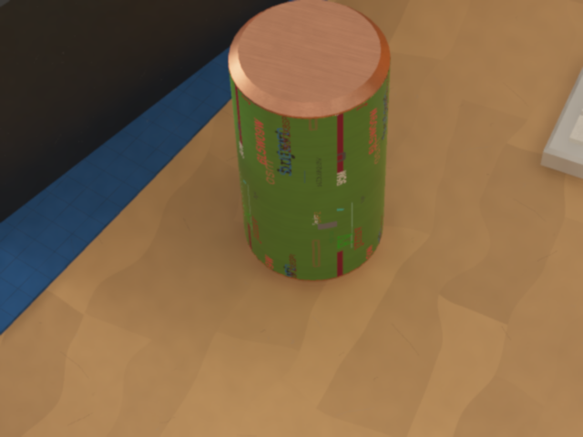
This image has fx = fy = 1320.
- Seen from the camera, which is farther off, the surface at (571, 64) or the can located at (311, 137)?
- the surface at (571, 64)
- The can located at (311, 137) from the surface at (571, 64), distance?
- about 22.1 cm
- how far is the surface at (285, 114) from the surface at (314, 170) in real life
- about 3.5 cm
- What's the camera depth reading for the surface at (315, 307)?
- about 60.6 cm
